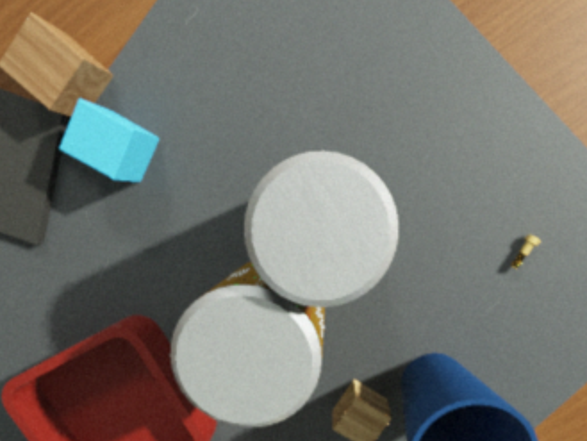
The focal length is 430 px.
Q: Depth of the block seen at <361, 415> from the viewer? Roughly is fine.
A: 11 inches
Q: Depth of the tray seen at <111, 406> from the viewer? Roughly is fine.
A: 13 inches
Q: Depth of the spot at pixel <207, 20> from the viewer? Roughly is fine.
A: 12 inches
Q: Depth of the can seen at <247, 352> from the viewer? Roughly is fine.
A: 8 inches
